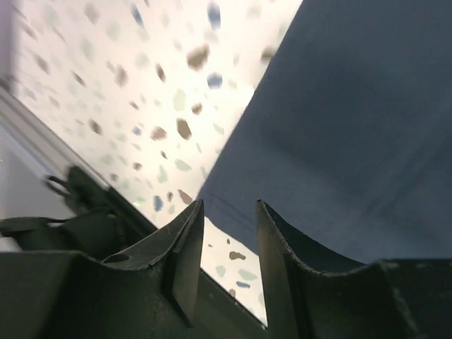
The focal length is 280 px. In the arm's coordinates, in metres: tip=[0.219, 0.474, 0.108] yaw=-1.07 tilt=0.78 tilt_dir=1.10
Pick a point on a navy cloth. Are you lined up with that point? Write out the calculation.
Navy cloth: pixel (341, 139)
Spot straight below the gripper: (287, 169)
Offset right in the image ≈ 0.040 m
Offset up in the image ≈ 0.028 m
Image right, in the arm's axes = (cos(yaw), sin(yaw)) = (cos(-1.07), sin(-1.07)) = (0.480, -0.877)
Image up, in the arm's axes = (-sin(yaw), cos(yaw)) = (0.877, 0.480)
Move = offset right × image right + offset up × image up = 0.040 × (0.480, -0.877) + 0.028 × (0.877, 0.480) = (0.044, -0.022) m
Target = tip + move = (0.219, 0.474) + (0.044, -0.022) = (0.263, 0.452) m
Distance to move = √(0.044² + (-0.022)²) = 0.049 m
Lined up (within 0.02 m)? 0.049 ≥ 0.02, so no
